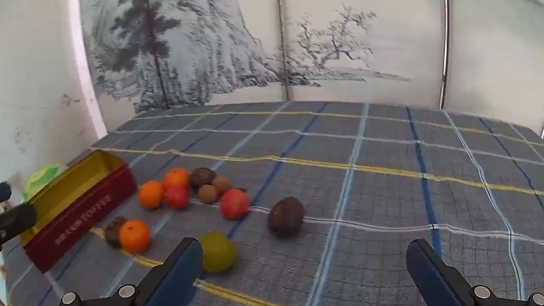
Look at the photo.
Can I get the width of the brown fruit seen at 286,217 in m? Leave out the unit.
0.035
How far is the green fruit seen at 218,250 to the brown fruit seen at 286,217 in m? Leave out the unit.
0.076
ok so the brown fruit seen at 286,217 and the green fruit seen at 218,250, which one is further away from the camera in this shot
brown fruit
